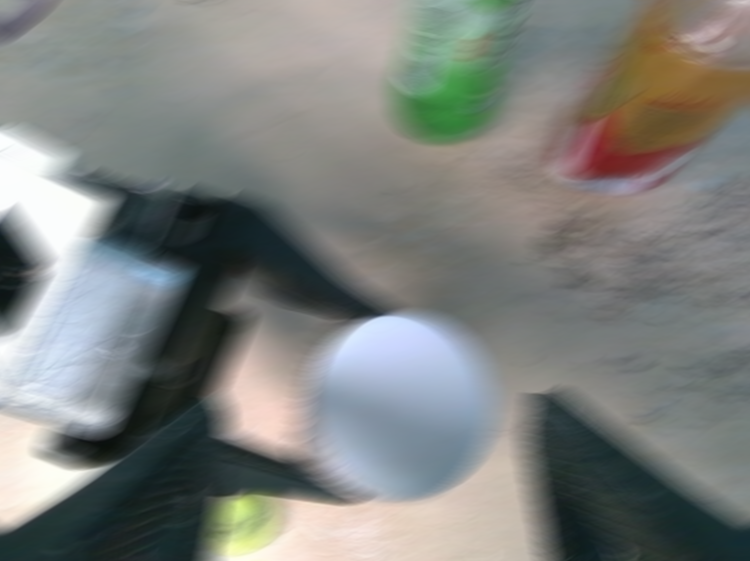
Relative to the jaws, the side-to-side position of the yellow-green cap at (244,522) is 3 inches to the left.
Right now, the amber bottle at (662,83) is 9 inches from the gripper tips.
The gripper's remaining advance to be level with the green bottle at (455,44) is 9 inches.
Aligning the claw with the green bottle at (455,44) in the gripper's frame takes 2 inches to the right and 2 inches up.
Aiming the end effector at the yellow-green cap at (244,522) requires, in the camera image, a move down.
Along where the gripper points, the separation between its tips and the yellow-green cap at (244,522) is 4 inches.
